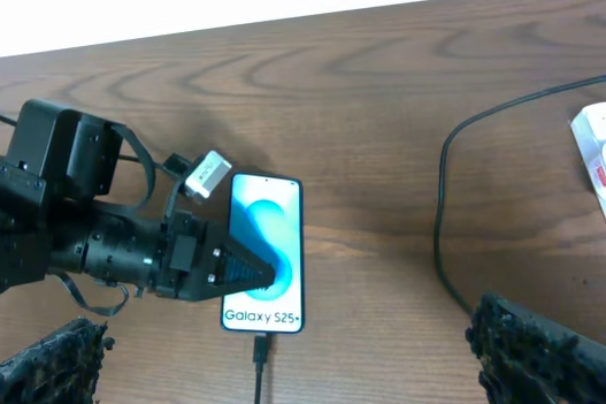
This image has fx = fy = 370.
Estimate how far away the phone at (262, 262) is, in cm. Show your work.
Real span ≈ 16.5 cm
Edges: (262, 175), (262, 332)
Apparent span = 332 - 175 = 157 px
Distance = focal length · real span / apparent span = 370 · 16.5 / 157 = 38.9 cm
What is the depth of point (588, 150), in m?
0.35
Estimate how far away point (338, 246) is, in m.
0.38
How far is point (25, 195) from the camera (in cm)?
24.1
